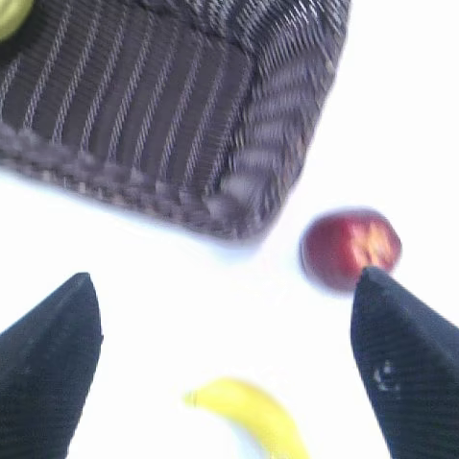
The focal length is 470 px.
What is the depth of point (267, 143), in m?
0.330
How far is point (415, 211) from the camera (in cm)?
39.5
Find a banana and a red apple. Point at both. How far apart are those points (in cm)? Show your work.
Banana: at (247, 415), depth ≈ 36.2 cm
Red apple: at (350, 248), depth ≈ 32.5 cm
Difference across the image ≈ 14.8 cm
Depth difference = 36.2 − 32.5 = 3.7 cm
Distance = √(difference across the image² + depth difference²) = √(14.8² + 3.7²) = 15.3 cm
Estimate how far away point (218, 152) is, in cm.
37.9
